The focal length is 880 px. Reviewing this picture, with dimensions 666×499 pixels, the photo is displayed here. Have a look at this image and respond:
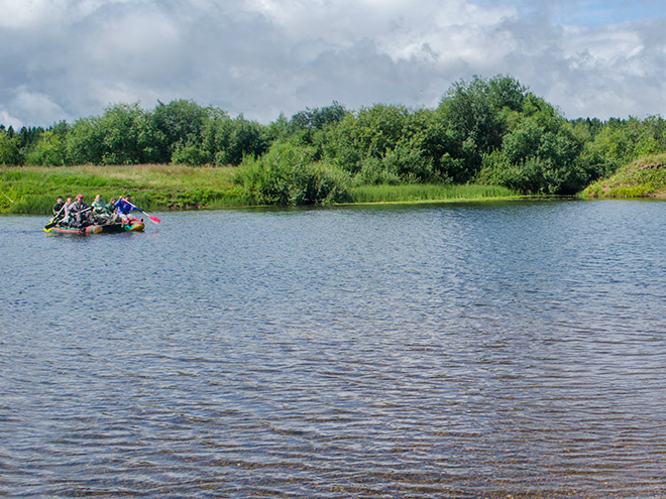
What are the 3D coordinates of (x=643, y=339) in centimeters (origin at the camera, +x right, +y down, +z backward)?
(543, 157, -1518)

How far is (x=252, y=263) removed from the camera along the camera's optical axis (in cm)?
2962

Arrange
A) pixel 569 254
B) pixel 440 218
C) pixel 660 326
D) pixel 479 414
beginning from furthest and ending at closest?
pixel 440 218 > pixel 569 254 > pixel 660 326 > pixel 479 414

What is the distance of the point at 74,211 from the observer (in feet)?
154

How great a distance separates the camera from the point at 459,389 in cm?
1231

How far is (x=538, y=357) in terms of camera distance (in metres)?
14.2

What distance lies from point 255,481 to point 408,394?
12.0 ft

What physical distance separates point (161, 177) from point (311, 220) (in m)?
28.6

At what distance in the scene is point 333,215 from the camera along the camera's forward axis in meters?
59.0

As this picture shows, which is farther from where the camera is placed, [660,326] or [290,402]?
[660,326]

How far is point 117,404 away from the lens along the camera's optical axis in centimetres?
1199

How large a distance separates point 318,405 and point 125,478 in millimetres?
3127

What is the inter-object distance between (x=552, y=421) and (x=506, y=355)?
3.99 meters

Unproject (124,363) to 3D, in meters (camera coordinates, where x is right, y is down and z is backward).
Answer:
(-3.38, 1.86, -14.61)

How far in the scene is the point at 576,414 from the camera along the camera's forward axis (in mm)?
10743

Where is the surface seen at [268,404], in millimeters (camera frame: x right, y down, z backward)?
(-832, 2053, -11762)

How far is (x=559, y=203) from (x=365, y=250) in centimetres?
4122

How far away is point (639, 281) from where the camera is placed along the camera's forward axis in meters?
22.3

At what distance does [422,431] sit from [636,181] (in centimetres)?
7372

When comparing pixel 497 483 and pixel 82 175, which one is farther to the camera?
pixel 82 175

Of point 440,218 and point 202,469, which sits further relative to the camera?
point 440,218

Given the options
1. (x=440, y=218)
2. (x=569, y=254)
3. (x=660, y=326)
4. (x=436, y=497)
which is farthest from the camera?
(x=440, y=218)

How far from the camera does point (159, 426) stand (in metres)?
10.9
